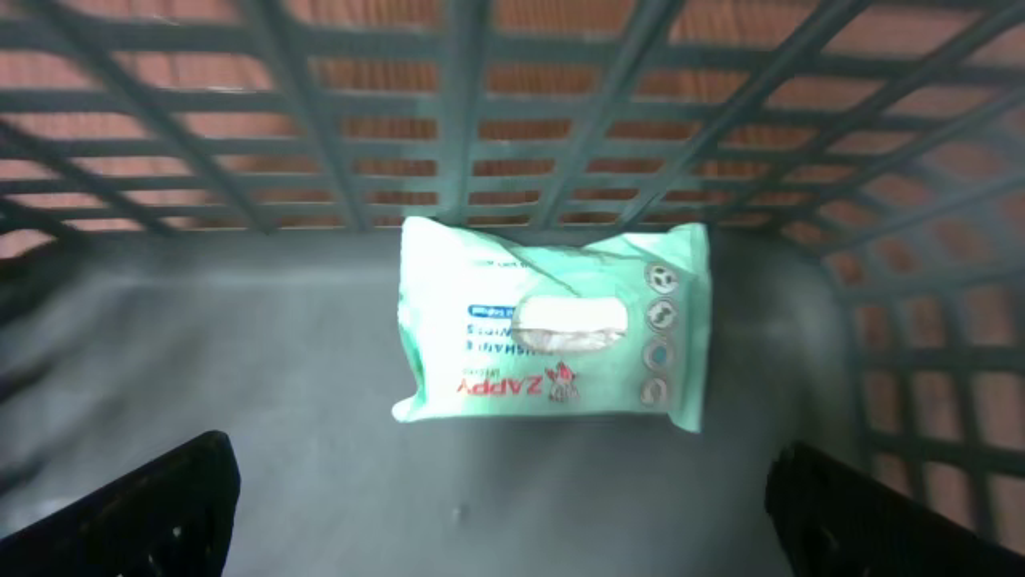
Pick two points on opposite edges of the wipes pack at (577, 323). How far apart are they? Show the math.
Actual size: about 13.1 cm
Opposite edges: (399, 317), (710, 328)
Apparent size = sqrt((710 - 399)^2 + (328 - 317)^2) = 311 px
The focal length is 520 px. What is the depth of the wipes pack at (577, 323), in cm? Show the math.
Distance from the camera = focal length * actual size / apparent size = 520 * 13.1 / 311 = 21.9 cm
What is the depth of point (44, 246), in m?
0.20
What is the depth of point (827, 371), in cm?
24.2
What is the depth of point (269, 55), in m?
0.11
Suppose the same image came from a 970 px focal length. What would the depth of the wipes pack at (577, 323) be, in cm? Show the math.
Distance from the camera = focal length * actual size / apparent size = 970 * 13.1 / 311 = 40.9 cm
